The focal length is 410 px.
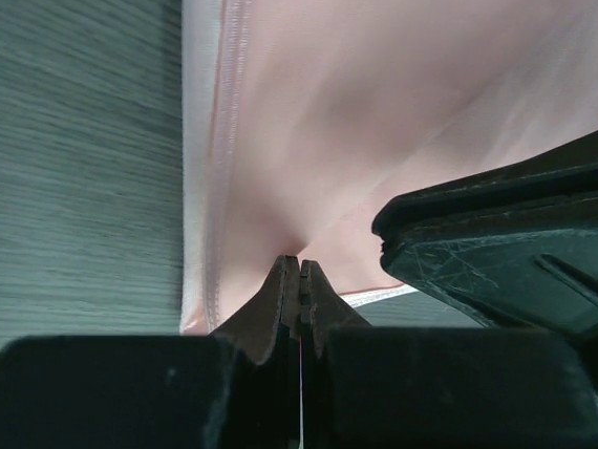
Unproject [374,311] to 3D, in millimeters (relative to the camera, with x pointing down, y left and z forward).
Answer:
(47, -41, 224)

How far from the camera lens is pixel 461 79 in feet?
0.487

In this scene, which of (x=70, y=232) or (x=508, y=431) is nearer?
(x=508, y=431)

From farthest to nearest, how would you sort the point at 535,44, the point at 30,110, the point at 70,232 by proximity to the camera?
1. the point at 535,44
2. the point at 70,232
3. the point at 30,110

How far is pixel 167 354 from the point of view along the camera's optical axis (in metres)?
0.034

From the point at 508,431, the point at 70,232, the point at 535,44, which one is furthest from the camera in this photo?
the point at 535,44

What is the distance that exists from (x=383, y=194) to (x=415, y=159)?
1.9 centimetres

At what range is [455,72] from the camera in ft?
0.477

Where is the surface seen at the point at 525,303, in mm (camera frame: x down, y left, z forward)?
(21, -61, 110)

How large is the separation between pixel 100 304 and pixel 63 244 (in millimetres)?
29

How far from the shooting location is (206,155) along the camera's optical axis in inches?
4.81

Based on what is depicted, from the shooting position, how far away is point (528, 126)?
0.599 ft

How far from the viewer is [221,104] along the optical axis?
11.5cm

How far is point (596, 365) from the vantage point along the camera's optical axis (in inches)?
4.60

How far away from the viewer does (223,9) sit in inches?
3.93

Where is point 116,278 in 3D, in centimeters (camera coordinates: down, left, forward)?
(1.8, 6.1, 13.8)

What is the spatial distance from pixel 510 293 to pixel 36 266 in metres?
0.135

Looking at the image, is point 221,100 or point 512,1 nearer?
point 221,100

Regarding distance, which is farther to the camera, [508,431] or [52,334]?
[52,334]

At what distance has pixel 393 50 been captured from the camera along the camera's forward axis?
0.129 meters

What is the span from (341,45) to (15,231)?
106 mm

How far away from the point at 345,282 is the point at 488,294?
89mm

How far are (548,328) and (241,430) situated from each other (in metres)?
0.109
